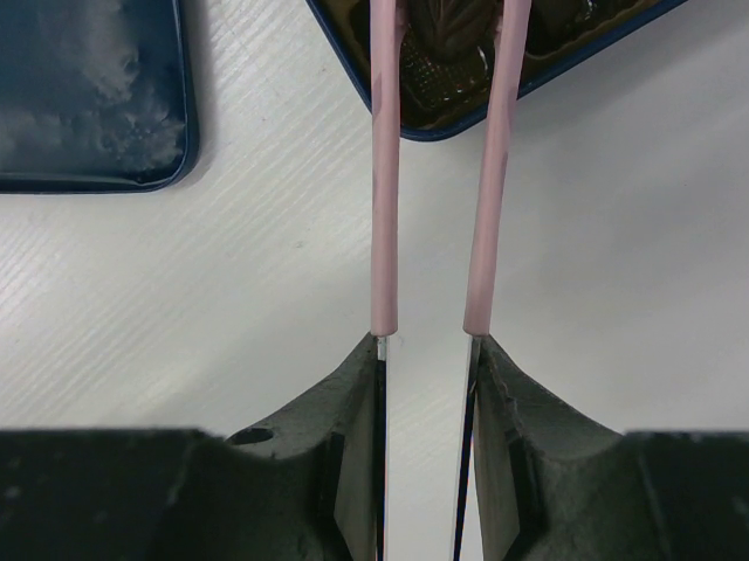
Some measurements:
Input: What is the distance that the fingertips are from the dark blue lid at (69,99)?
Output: Estimated at 188 mm.
